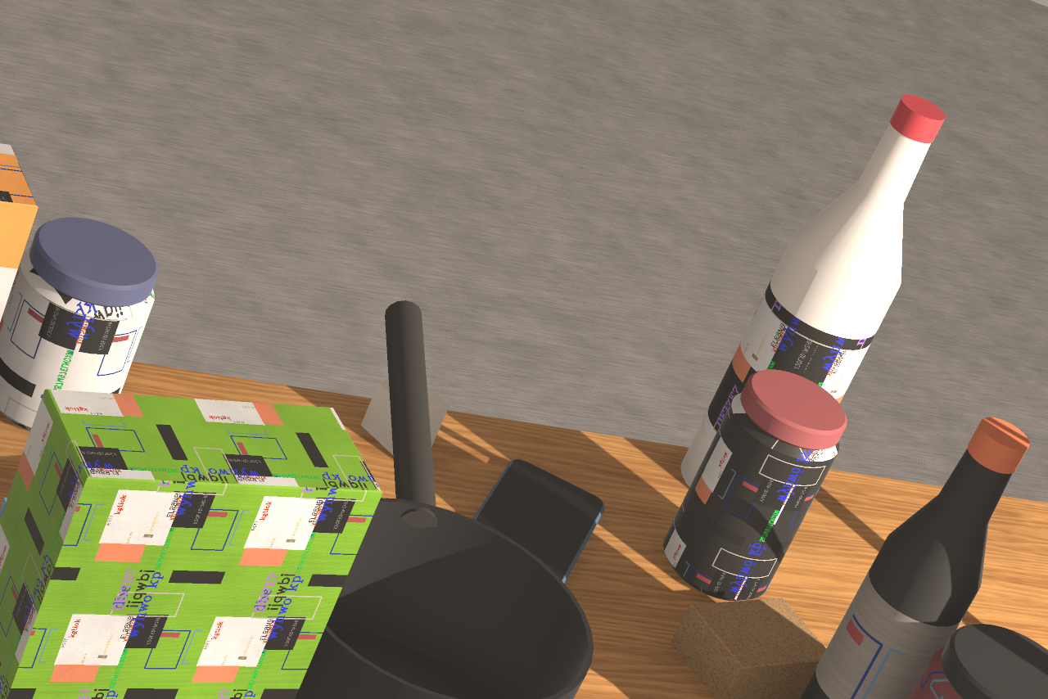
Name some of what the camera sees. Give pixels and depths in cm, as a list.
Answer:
- box (748, 648): 162.5 cm

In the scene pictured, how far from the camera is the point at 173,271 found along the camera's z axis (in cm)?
306.2

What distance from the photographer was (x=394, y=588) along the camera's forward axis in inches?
60.20

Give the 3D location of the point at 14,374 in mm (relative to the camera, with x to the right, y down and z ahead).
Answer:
(-294, 14, 1577)

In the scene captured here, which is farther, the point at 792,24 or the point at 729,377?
the point at 792,24

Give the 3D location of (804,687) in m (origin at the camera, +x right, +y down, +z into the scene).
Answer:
(0.169, 0.204, 1.654)

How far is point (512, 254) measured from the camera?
340.7cm

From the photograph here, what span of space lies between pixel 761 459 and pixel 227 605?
1.613 feet

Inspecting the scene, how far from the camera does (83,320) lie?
1552 millimetres

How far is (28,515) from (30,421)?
354mm

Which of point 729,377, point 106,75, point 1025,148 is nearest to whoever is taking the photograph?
point 729,377

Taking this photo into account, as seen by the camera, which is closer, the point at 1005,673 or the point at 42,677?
the point at 42,677

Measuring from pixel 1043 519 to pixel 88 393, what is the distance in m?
0.94

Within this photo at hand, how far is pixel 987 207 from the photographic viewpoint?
4.12 m

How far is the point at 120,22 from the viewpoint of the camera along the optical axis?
11.633ft

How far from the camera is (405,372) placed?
158.1 centimetres

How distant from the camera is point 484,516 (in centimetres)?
168.4

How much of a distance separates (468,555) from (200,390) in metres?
0.27
